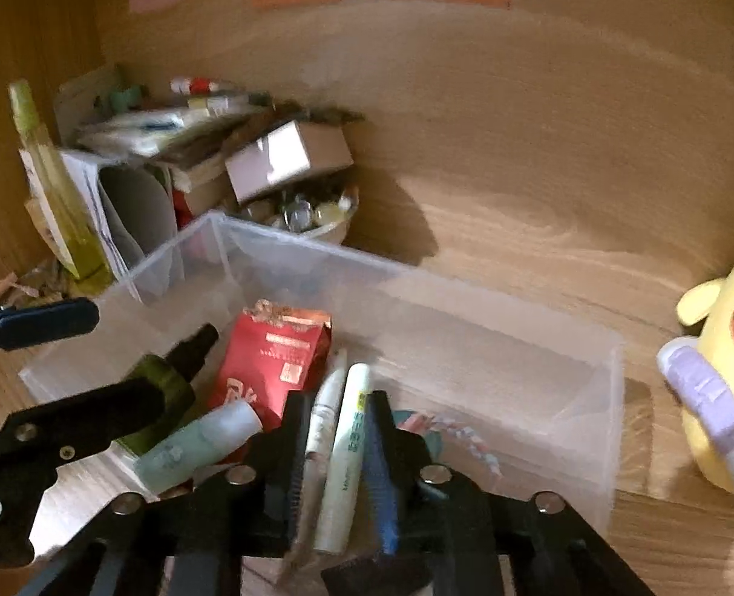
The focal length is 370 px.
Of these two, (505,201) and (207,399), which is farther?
(505,201)

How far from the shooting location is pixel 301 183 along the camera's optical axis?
0.274 meters

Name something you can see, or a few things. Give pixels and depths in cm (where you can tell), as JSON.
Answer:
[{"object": "dark green pump bottle", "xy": [161, 382]}, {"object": "teal tube", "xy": [200, 446], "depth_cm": 16.0}, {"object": "braided trinket", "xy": [460, 437], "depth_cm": 17.2}, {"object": "clear plastic bin", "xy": [569, 370]}, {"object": "red packet", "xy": [279, 364], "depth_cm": 20.3}]

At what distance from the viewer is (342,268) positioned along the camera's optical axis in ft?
0.671

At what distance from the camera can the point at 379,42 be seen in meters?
0.226

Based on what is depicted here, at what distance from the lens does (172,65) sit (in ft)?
0.979

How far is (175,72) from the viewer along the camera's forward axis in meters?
0.304

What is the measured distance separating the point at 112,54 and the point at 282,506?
0.519 m

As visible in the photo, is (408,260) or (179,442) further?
(408,260)

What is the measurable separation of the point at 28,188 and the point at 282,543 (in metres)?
0.478

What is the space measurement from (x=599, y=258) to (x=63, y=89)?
0.523 meters

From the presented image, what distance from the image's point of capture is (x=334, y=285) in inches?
8.57

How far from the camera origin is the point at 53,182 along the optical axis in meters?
0.221

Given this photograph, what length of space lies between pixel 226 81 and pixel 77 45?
24.6 cm

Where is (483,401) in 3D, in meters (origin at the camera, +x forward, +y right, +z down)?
(0.212, 0.071, 0.061)

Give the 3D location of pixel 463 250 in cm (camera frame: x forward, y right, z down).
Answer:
(30.7, 8.2, -4.0)

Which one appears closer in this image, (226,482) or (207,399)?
(226,482)

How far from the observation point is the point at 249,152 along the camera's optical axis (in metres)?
0.249
